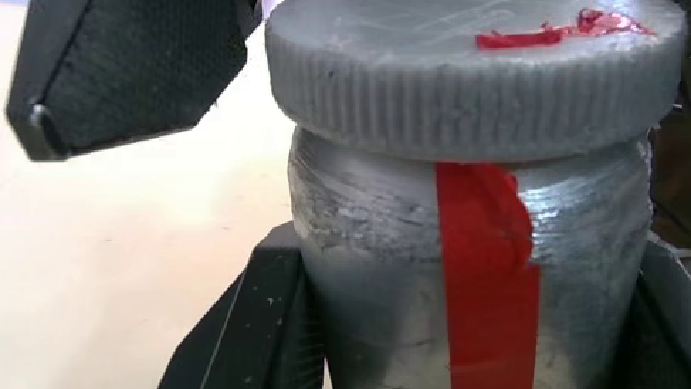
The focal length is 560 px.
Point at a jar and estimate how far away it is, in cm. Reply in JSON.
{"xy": [473, 321], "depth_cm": 6.1}
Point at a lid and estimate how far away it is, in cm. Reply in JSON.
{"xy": [473, 61], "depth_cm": 5.2}
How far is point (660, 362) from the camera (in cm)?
6.3
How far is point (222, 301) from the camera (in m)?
0.070
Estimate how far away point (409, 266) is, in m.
0.060
